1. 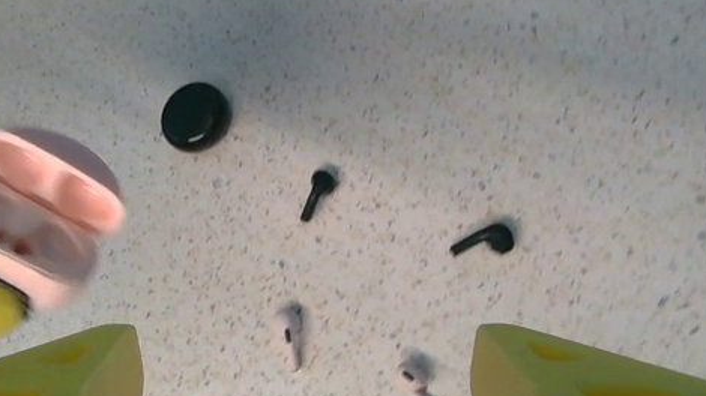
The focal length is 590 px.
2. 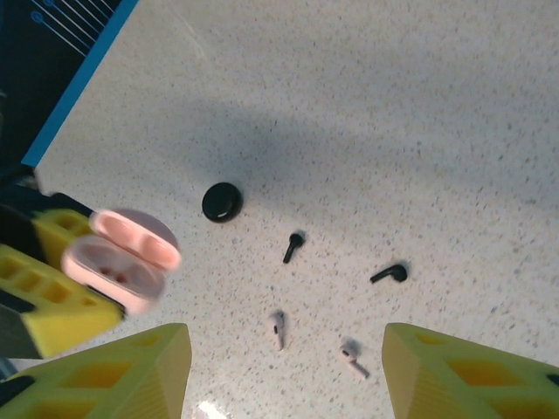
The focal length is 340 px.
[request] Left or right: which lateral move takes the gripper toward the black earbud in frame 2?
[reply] right
